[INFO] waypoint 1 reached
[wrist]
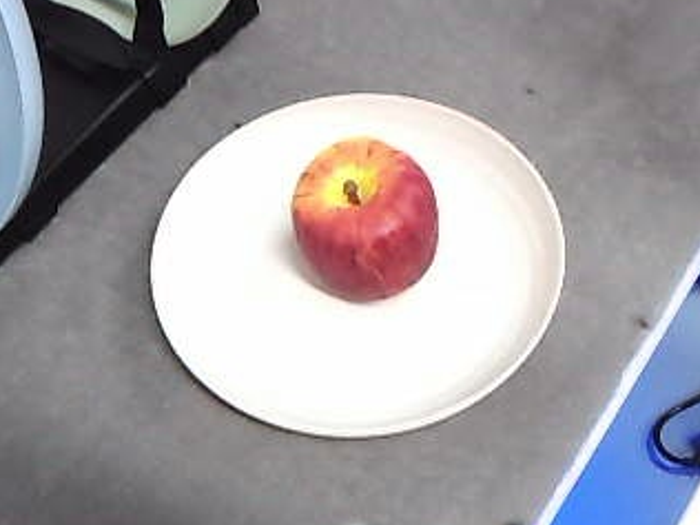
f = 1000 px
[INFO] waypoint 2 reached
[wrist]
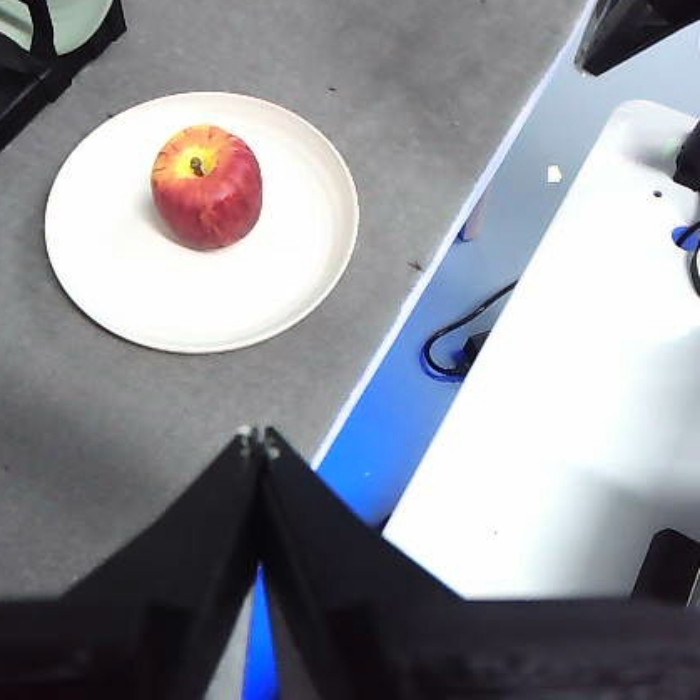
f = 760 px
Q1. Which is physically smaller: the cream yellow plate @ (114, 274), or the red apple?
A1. the red apple

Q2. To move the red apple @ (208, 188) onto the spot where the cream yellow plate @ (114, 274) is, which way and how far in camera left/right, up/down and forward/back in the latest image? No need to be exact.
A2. left 6 cm, down 5 cm, forward 4 cm

